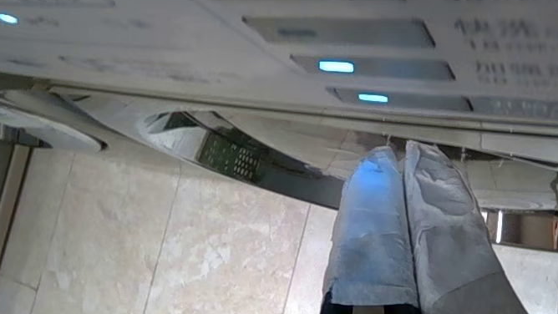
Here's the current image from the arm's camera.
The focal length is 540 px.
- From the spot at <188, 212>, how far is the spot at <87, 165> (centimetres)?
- 33.7 cm
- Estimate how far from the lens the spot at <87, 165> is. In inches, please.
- 56.1 in
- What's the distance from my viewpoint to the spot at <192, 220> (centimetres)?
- 124.2 cm
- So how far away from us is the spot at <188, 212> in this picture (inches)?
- 49.4 in
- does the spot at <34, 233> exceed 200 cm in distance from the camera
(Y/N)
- N
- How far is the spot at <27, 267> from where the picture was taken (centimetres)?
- 147.1 cm
